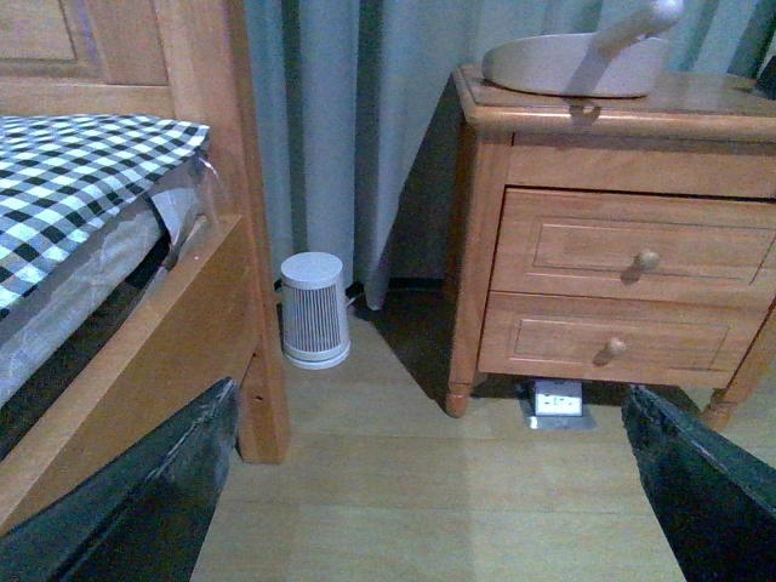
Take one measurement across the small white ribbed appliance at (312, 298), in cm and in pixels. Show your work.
Real size: about 22.0 cm
Edge pixels: (308, 252), (319, 369)
Size in pixels = sqrt((319 - 308)^2 + (369 - 252)^2) = 118 px
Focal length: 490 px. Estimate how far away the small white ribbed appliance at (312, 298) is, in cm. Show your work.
Distance = focal length * real size / size in pixels = 490 * 22.0 / 118 = 91.4 cm
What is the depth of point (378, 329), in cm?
103.2
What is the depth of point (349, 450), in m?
0.760
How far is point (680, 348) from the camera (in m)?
0.683
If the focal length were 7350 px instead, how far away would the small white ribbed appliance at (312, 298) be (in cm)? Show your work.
Distance = focal length * real size / size in pixels = 7350 * 22.0 / 118 = 1370.3 cm
